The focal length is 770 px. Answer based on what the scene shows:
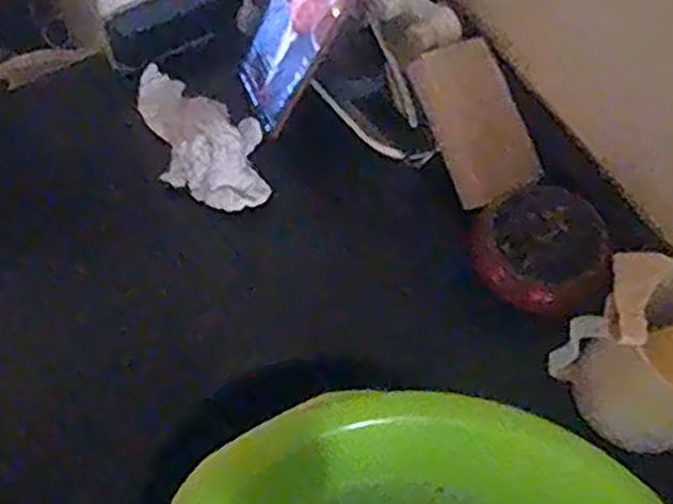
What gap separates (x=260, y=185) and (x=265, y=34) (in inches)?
4.71

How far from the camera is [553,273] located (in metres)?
0.53

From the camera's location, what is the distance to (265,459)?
488 mm

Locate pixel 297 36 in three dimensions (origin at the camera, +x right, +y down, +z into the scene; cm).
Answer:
(-3.0, -15.4, 57.1)

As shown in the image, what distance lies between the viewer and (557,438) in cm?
55.2

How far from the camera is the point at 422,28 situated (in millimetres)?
609

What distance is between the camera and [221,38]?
0.69 m

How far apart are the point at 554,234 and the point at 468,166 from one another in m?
0.09

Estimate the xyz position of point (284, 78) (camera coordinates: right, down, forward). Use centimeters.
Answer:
(-4.1, -12.8, 58.7)

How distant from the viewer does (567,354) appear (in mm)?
492

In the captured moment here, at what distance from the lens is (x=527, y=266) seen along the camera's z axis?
0.54 metres

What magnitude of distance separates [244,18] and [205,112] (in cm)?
8.0

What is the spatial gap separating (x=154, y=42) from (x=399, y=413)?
1.221 ft

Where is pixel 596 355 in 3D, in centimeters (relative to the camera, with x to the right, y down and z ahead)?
(16.3, 6.7, 50.6)

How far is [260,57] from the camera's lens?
61.2cm

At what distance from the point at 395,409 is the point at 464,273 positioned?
0.375 feet

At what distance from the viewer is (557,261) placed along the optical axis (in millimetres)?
532
